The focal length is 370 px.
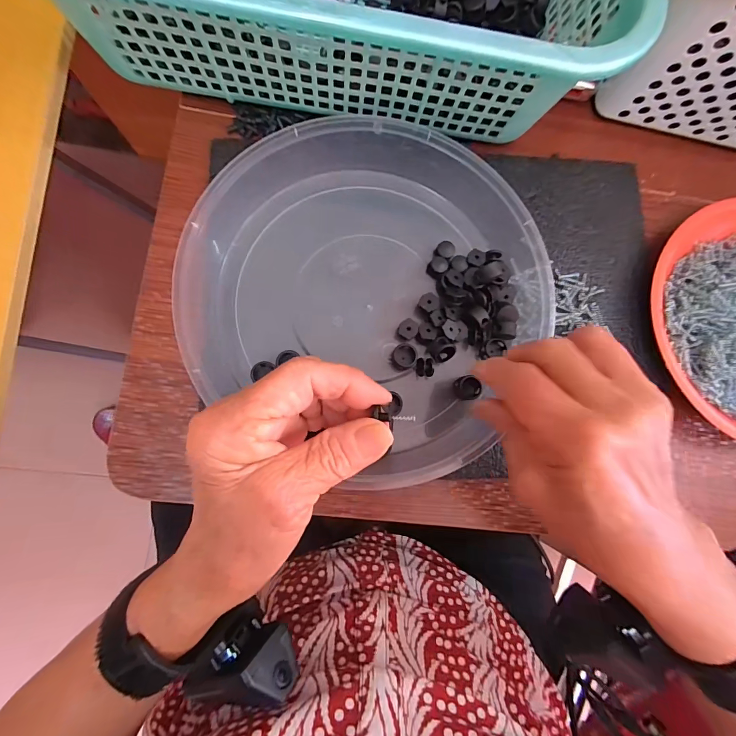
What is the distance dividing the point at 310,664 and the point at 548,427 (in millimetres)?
225

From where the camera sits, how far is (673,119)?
301 mm

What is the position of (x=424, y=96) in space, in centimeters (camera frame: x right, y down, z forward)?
(3.8, -18.4, 24.9)

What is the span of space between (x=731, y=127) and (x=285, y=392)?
41.5cm

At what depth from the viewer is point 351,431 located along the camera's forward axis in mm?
166

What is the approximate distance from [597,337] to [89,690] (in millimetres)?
324

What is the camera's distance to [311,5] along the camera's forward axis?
187 mm

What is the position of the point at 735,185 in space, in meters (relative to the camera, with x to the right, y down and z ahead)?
(0.372, -0.185, 0.373)

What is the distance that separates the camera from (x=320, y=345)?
257 mm

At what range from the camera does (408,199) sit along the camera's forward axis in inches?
11.11

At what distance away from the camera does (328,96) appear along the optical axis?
260 mm

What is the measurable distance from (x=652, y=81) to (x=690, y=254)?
0.131 m

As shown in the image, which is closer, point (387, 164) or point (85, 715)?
point (85, 715)

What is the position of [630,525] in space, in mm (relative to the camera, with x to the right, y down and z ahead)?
(108, 65, 151)

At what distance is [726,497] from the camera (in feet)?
0.935

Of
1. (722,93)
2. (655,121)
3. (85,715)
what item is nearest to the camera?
(85,715)

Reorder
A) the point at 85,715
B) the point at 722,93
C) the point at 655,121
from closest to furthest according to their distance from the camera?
the point at 85,715 < the point at 722,93 < the point at 655,121

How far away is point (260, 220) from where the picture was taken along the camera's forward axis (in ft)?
0.862

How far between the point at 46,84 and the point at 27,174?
0.076 metres

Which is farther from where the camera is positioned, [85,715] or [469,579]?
[469,579]

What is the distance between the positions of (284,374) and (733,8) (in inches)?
13.34

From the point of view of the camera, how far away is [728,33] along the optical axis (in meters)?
0.231
